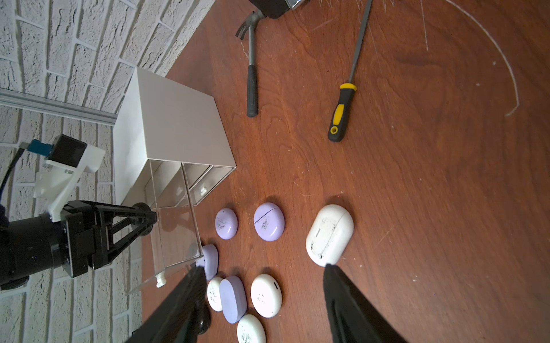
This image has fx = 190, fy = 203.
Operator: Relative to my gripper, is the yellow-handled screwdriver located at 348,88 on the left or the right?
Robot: Right.
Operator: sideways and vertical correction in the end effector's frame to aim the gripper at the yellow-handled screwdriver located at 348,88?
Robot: Right 8.9 cm; up 6.6 cm.
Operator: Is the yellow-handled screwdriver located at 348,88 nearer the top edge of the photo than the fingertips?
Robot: Yes.
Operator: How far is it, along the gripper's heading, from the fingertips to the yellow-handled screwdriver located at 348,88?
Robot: 16.5 cm.
